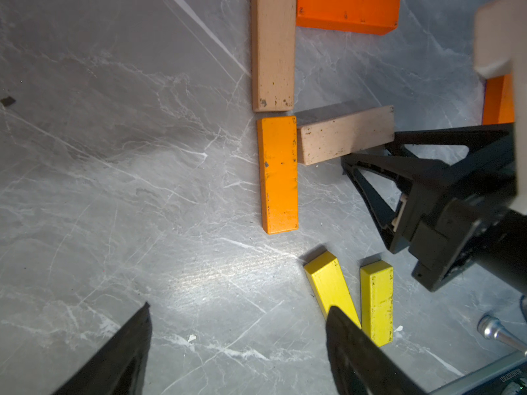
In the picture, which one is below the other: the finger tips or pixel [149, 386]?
In the picture, pixel [149, 386] is below the finger tips.
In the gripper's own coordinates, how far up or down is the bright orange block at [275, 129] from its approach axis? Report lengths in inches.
The up/down offset of the bright orange block at [275, 129] from the tool axis, in gripper coordinates, is 2.1 inches up.
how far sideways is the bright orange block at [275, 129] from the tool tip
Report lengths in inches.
1.0 inches right to line up with the bright orange block at [275, 129].
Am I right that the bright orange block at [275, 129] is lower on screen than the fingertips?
No.
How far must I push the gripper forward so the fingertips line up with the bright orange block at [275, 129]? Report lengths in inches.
4.2 inches forward.
